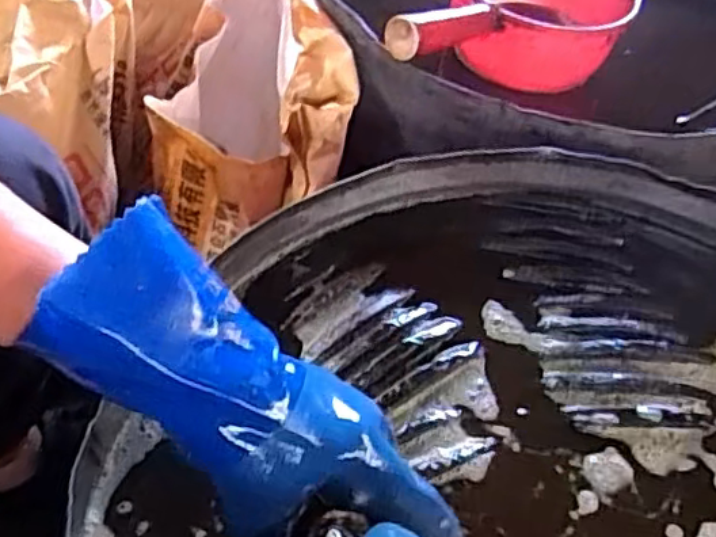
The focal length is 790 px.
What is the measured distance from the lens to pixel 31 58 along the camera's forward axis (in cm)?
64.9

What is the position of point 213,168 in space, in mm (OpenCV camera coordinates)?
(-121, -84, 652)

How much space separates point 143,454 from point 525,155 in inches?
12.69

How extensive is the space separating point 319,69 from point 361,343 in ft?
0.79

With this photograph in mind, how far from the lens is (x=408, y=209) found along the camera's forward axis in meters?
0.58

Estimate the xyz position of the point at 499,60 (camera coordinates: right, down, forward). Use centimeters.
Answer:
(12.1, -17.9, 67.7)

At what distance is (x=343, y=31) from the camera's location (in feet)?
2.07

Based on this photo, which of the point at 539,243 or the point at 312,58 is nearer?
the point at 539,243

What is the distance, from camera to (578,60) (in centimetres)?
67.1

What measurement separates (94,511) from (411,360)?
0.21 meters

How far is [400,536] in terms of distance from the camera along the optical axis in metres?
0.32

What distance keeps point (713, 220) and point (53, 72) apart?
1.744 feet

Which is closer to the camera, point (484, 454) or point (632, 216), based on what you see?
point (484, 454)

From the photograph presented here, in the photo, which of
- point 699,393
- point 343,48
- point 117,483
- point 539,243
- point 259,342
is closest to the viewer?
point 259,342

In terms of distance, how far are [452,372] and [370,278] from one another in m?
0.09

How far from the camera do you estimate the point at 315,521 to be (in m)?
0.38

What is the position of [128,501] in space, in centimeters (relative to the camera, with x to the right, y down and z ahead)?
(-13.2, 13.2, 45.3)

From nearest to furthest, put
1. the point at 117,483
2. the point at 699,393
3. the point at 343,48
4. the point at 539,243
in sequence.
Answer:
1. the point at 117,483
2. the point at 699,393
3. the point at 539,243
4. the point at 343,48

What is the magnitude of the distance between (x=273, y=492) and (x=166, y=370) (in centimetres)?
7.8

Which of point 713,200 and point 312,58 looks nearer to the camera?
point 713,200

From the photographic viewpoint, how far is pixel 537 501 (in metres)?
0.47

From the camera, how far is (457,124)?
0.61m

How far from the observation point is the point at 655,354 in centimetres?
51.9
